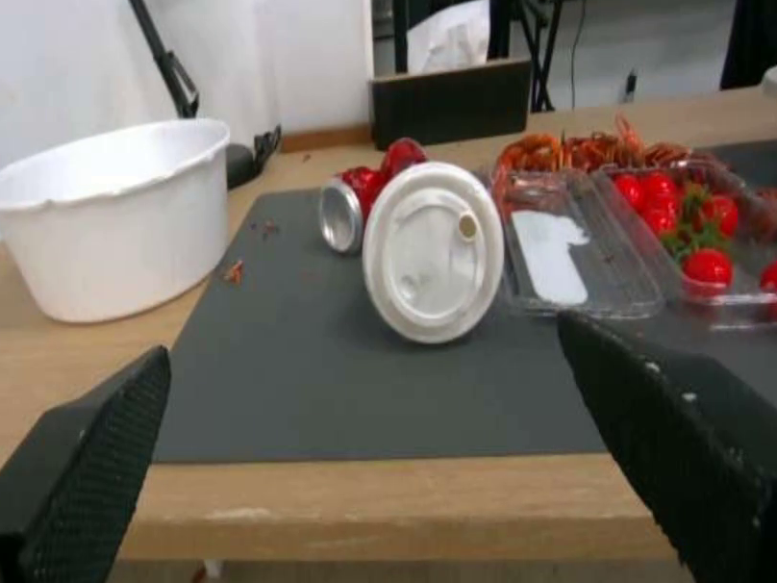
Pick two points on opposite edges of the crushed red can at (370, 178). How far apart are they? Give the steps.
True size ≈ 13.3 cm
Endpoints: (325, 239), (401, 138)
Size in the image = sqrt((401 - 325)^2 + (239 - 138)^2) = 126 px
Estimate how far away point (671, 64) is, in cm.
252.0
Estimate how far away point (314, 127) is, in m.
0.781
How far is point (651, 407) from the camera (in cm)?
8.6
